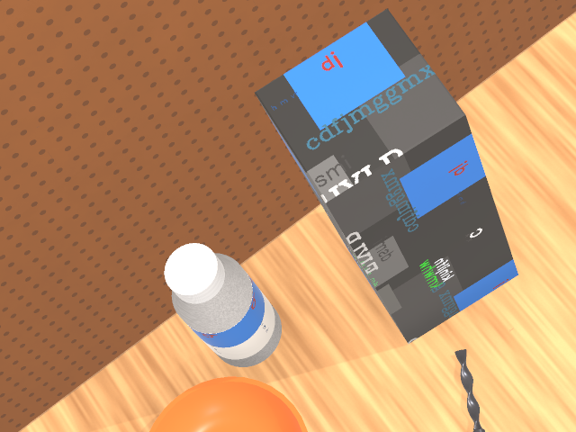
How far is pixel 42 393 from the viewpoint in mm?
1440

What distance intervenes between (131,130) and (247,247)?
11.41 inches

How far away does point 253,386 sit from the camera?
81.6cm

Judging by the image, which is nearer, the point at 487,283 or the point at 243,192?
the point at 487,283

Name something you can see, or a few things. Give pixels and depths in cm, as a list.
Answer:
- bottle (222,305): 77.3 cm

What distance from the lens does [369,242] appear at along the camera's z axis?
69.7 cm

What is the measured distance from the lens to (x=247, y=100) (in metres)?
1.269

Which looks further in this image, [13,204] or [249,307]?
[13,204]

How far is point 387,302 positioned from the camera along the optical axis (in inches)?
30.04

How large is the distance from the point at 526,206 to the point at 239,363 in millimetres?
192

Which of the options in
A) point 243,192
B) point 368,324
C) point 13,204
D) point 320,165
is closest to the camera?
point 320,165

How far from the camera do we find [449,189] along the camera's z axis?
69.5 cm

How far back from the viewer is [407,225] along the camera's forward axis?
0.703m

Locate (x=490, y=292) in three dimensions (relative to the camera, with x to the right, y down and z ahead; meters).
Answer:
(0.117, 0.044, 0.821)

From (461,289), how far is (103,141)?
0.481 metres

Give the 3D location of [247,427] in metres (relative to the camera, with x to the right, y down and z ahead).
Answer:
(-0.023, 0.122, 0.824)

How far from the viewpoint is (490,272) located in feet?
2.619

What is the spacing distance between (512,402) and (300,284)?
14.7cm
